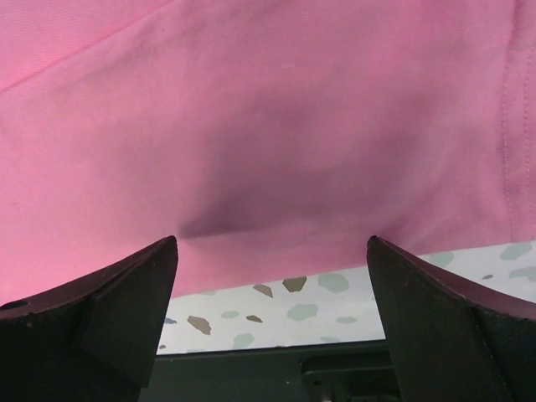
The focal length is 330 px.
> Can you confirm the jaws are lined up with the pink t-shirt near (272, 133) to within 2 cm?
No.
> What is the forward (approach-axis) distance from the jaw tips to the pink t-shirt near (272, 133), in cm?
The pink t-shirt near (272, 133) is 2.1 cm ahead.
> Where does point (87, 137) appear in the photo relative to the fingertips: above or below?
In the photo, point (87, 137) is above the fingertips.
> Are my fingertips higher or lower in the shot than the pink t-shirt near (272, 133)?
In the shot, the fingertips appear lower than the pink t-shirt near (272, 133).
